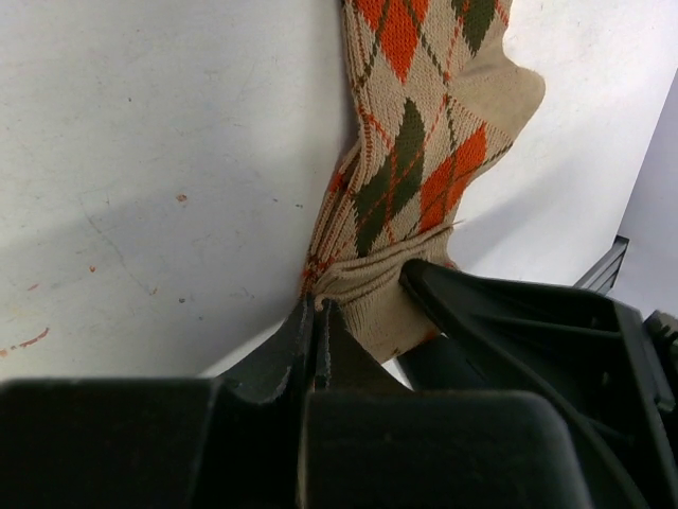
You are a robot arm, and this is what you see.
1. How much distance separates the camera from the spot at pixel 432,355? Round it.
Estimated at 17 cm.
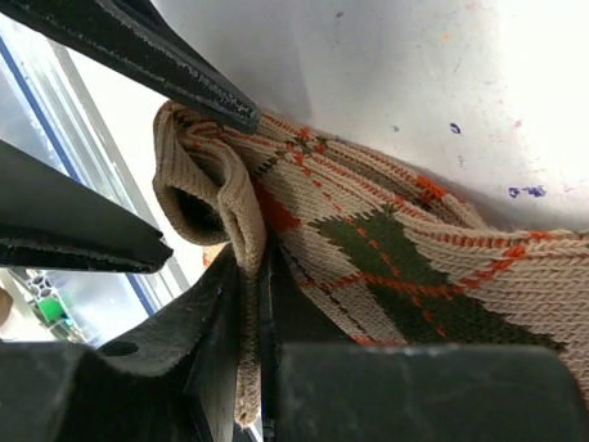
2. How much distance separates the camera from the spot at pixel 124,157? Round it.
Estimated at 22 cm.
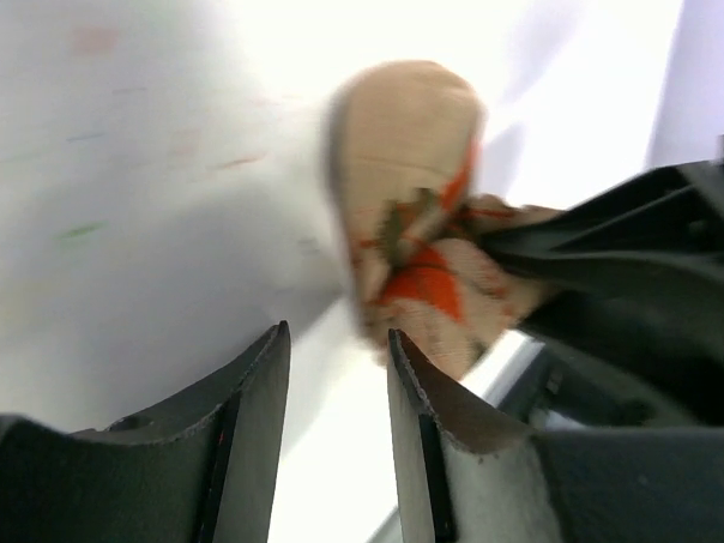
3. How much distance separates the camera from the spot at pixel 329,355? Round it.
Estimated at 18 cm.
